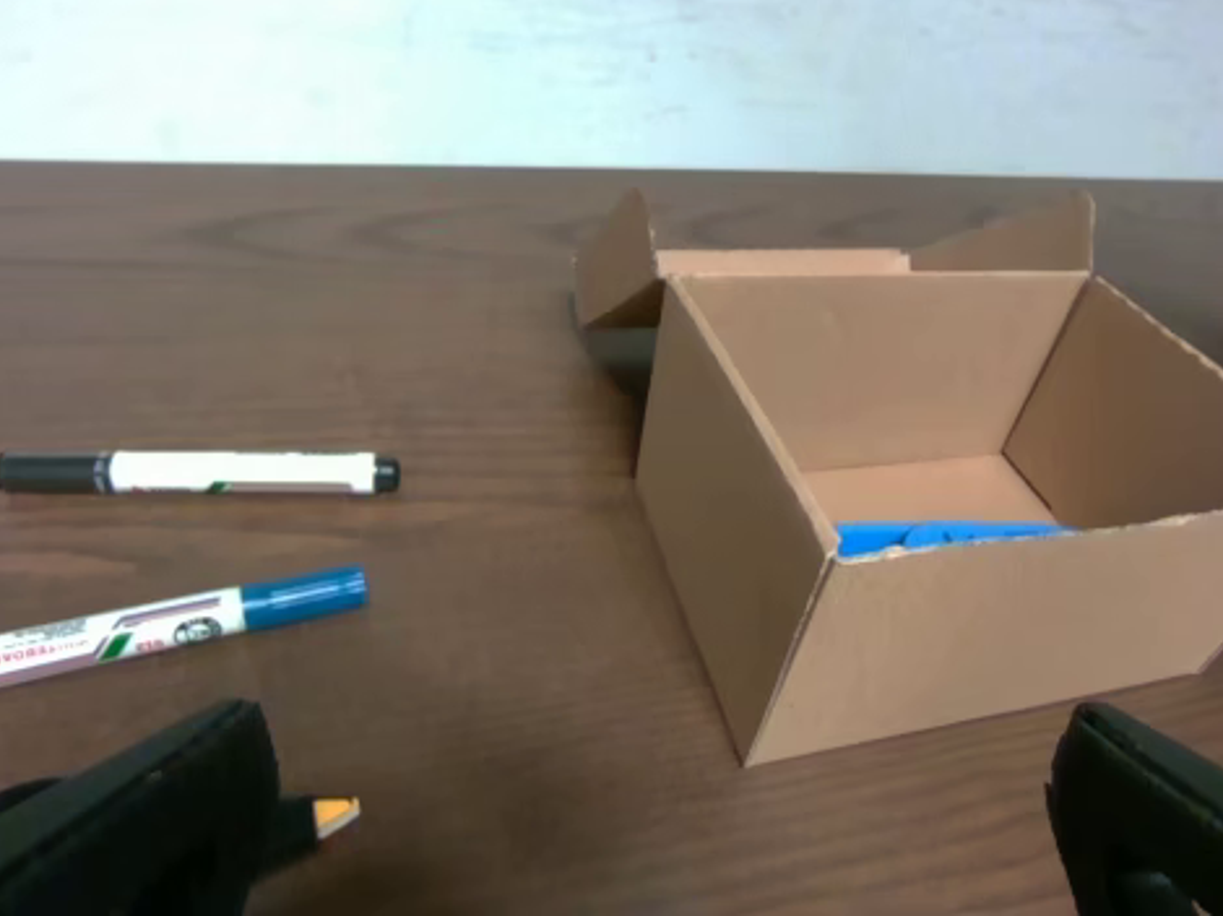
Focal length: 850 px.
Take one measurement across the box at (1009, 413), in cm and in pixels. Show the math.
Physical size ≈ 22.2 cm
Edge pixels: (638, 491), (1221, 370)
Apparent size = √((1221 - 638)² + (491 - 370)²) = 595 px
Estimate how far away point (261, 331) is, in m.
0.407
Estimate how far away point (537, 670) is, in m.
0.283
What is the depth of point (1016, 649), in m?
0.260
